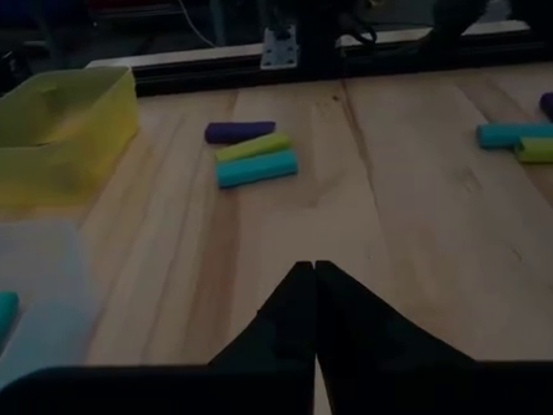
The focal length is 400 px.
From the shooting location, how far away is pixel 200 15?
273.8 cm

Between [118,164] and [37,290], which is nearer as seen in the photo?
[37,290]

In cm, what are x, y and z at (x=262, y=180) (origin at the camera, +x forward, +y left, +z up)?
(38.2, 1.3, 2.5)

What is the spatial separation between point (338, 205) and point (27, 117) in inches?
14.84

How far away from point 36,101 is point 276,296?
20.18 inches

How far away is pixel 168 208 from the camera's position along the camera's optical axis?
0.363m

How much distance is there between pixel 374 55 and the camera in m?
0.547

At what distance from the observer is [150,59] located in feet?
2.212

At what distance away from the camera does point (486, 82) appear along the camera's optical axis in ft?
1.642

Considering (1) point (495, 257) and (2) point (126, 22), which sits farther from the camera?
(2) point (126, 22)

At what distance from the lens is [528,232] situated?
0.974 ft

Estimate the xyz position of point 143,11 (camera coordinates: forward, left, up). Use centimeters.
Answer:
(321.3, 106.5, 156.7)

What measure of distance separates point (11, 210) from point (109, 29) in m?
3.498

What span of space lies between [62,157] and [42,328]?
6.01 inches

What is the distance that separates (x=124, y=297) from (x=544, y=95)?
0.465 metres

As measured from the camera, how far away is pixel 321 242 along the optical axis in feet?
1.019

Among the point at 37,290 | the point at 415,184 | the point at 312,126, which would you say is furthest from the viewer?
the point at 312,126

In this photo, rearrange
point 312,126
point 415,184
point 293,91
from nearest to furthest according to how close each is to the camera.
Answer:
point 415,184, point 312,126, point 293,91

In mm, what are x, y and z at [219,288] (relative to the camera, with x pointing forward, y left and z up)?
(285, 40, -58)

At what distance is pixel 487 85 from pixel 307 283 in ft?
1.662

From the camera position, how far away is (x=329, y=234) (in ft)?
1.040

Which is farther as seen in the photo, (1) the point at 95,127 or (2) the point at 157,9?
(2) the point at 157,9

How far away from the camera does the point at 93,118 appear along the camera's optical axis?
0.394m
